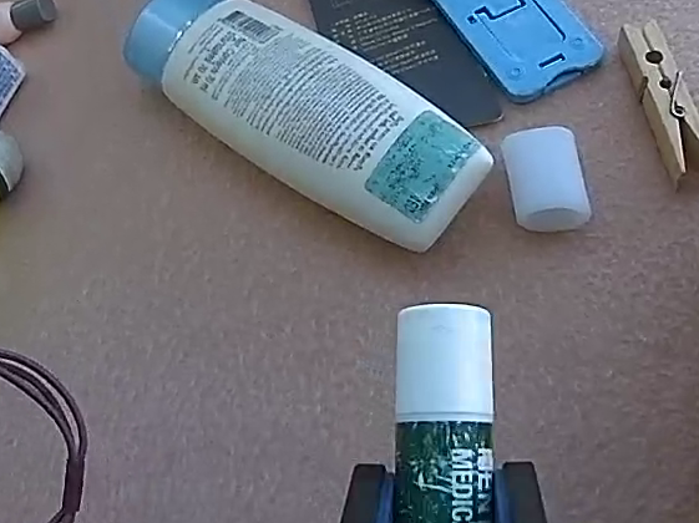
the white lotion bottle at (x=295, y=101) z distance from camera	22.2 cm
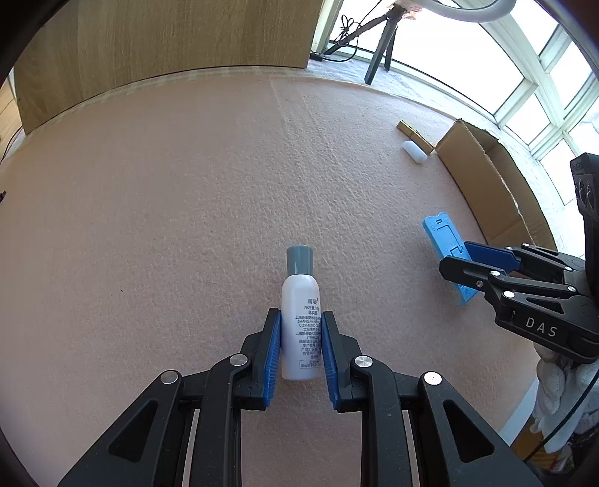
the white bottle at (x=300, y=295) z distance from camera	11.3 cm
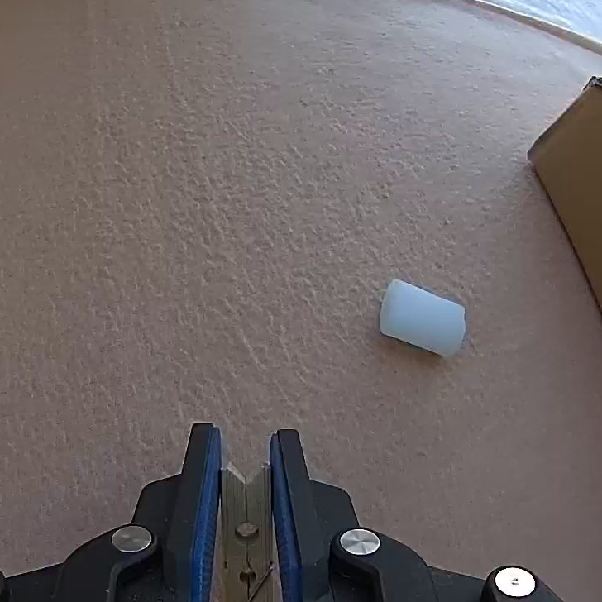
the cardboard box z distance from camera	19.2 cm
